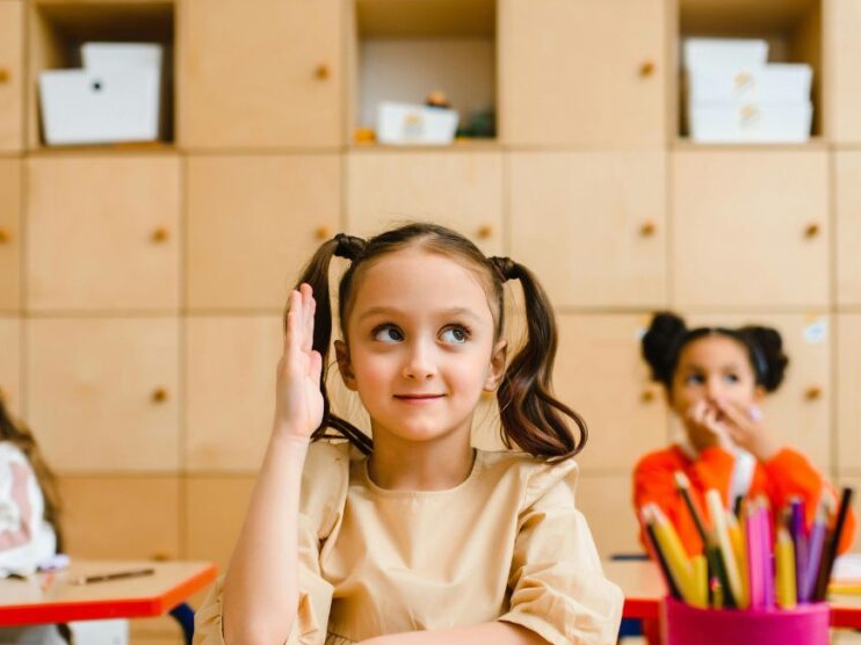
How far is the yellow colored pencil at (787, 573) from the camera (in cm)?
63.6
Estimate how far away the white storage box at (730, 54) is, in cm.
291.8
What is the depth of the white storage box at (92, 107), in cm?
294.5
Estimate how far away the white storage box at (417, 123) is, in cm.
294.3
